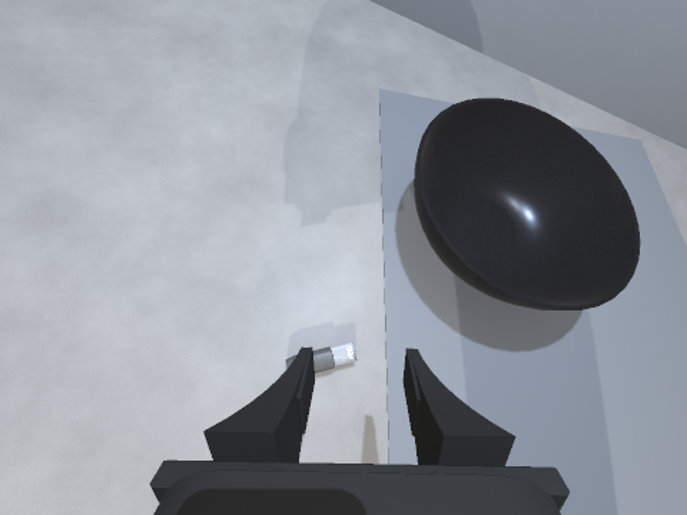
fingertip aim correction toward the bowl located at <524, 206> = right by 15 cm / up by 2 cm
the plug located at <331, 356> offset left or right of the jaws = left by 2 cm
fingertip aim correction toward the point at <216, 123> = left by 12 cm / up by 9 cm
the point at <588, 173> offset above or below gripper aim (wrist camera) = up by 5 cm
the point at <610, 272> horizontal side vs hand = right
depth to the bowl located at <524, 206> = 26 cm
fingertip plane to the plug located at <331, 356> = 5 cm
